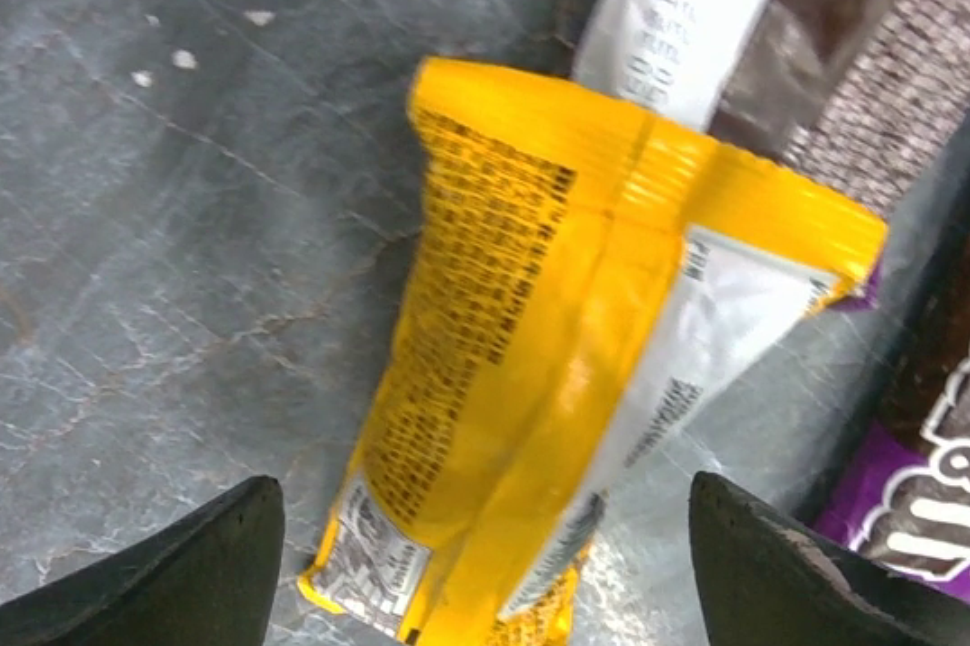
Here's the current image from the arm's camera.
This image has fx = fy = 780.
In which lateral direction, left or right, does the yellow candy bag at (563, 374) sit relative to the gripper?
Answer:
Right
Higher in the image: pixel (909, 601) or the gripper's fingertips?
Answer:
The gripper's fingertips
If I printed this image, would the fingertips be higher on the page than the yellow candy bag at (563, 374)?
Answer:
No
